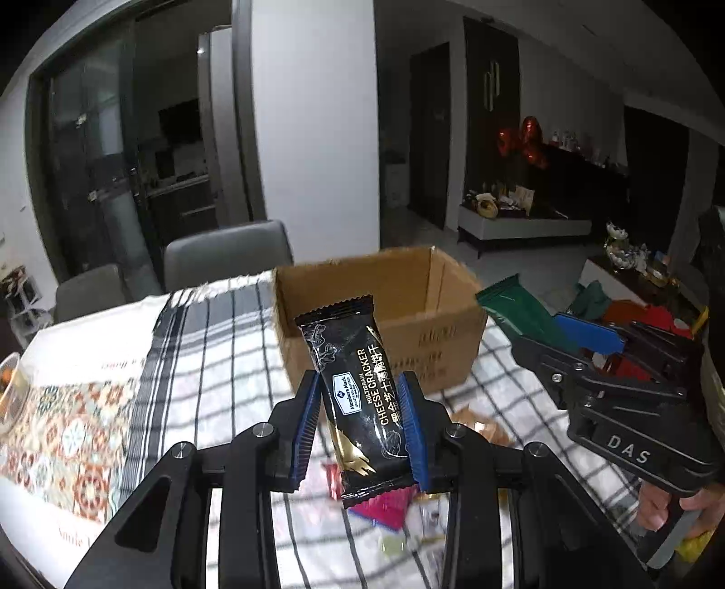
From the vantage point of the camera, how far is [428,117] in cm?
247.4

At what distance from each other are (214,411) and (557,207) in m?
3.430

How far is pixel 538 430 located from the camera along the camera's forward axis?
11.46 inches

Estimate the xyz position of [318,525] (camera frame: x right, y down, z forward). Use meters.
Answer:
(-0.042, 0.226, 0.223)

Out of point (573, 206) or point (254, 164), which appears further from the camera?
point (573, 206)

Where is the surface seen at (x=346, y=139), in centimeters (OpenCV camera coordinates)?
(-6.0, -82.2, 117.8)

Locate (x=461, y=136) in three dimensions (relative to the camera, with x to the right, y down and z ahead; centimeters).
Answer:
(93.2, -156.1, 205.5)

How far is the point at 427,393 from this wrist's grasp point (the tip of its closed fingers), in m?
0.252

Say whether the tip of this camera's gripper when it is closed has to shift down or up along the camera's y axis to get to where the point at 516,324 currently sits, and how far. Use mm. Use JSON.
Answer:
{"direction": "up", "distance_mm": 25}

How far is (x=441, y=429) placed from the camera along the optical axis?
3.07 inches

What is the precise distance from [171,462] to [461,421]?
30.3 cm

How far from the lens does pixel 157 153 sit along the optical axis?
2.433 m

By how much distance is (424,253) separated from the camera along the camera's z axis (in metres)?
0.392

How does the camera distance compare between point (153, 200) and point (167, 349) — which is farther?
point (153, 200)

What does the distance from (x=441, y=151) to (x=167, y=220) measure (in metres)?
3.217

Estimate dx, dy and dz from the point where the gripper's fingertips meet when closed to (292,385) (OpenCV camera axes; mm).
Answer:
(-68, 44, 140)

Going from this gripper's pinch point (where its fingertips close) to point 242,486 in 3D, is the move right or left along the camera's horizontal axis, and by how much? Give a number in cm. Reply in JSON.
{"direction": "left", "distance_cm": 2.8}

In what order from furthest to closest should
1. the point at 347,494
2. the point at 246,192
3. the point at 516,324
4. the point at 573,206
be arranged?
the point at 573,206 > the point at 246,192 > the point at 516,324 > the point at 347,494

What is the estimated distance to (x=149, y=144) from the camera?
7.506ft

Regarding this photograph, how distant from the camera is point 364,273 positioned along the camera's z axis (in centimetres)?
38.4

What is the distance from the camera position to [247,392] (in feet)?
1.219

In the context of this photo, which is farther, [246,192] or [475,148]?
[475,148]

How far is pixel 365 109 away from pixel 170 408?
4.571 ft

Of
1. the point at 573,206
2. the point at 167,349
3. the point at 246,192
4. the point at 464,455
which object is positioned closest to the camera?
the point at 464,455

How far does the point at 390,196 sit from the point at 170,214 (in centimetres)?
279.7

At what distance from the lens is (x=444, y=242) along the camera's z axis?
2573 millimetres

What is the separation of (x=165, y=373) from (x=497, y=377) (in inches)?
21.66
